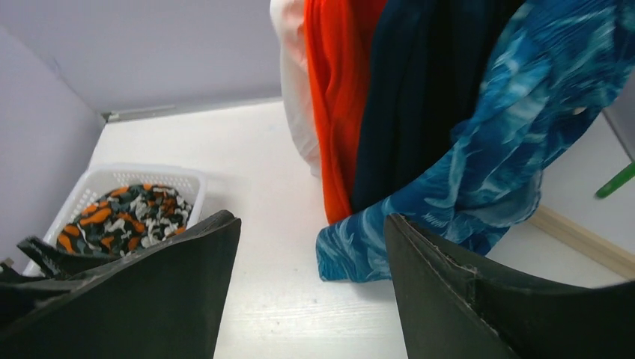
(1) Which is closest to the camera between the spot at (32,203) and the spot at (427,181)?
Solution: spot at (427,181)
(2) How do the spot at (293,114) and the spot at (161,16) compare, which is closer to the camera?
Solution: spot at (293,114)
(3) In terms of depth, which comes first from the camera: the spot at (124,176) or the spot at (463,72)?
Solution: spot at (463,72)
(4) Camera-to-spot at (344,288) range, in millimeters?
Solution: 531
